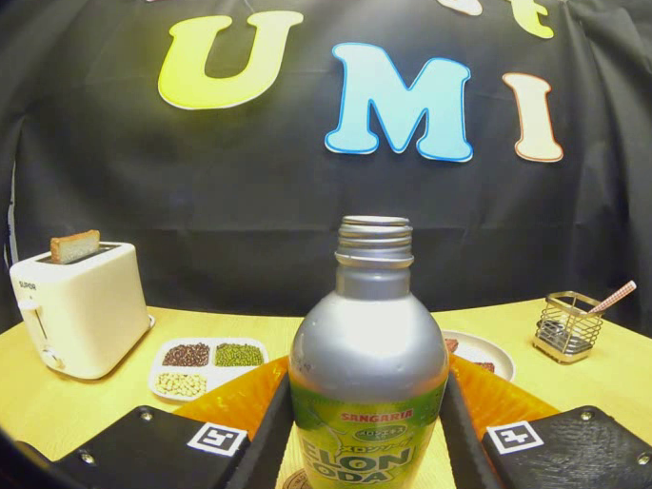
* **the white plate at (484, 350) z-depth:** 38.0 cm.
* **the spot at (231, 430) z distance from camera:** 7.6 cm.
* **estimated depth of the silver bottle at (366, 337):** 9.8 cm.
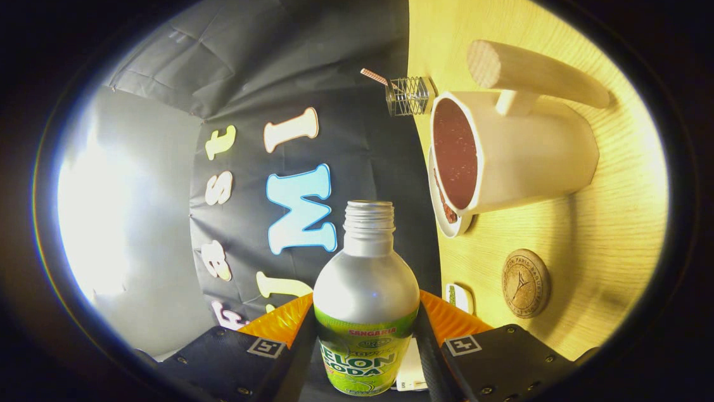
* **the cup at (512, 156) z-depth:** 7.0 cm.
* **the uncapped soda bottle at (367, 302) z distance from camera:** 8.9 cm.
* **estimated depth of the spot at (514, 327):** 5.6 cm.
